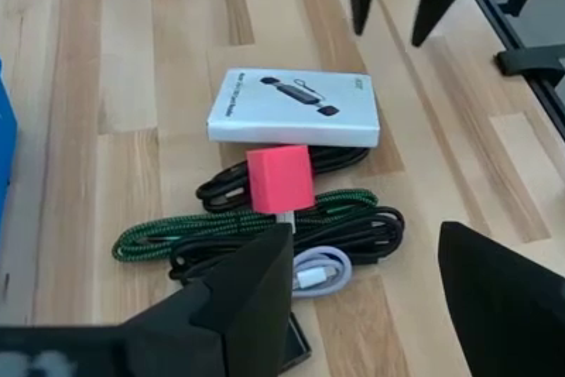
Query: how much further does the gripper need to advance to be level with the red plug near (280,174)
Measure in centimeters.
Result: I'd say 15.9 centimeters.
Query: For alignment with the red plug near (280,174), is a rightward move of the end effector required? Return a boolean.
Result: False
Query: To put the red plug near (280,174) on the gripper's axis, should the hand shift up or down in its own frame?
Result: Move down.
